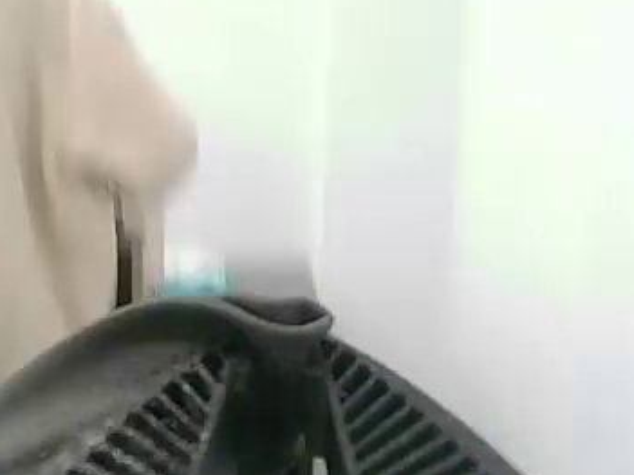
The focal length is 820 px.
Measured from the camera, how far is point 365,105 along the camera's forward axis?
4.118ft

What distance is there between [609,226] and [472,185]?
0.919ft

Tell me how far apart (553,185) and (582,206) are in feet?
0.184

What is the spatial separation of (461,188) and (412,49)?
227mm

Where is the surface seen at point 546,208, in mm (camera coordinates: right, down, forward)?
(265, -33, 943)

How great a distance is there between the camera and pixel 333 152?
4.251 ft

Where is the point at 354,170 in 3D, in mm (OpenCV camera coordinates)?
(59, -104, 1272)

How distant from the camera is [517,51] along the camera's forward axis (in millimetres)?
991

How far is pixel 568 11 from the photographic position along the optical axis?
899mm

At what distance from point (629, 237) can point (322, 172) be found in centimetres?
58.8

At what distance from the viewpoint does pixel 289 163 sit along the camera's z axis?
4.687 ft

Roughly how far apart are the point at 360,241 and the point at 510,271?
0.316 meters

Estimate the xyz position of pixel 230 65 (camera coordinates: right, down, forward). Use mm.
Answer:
(-153, -303, 1440)

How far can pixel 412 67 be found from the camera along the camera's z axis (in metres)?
1.197

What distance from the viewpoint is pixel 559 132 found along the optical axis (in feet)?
3.015

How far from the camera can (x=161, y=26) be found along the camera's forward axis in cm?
145.1

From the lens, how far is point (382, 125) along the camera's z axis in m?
1.238
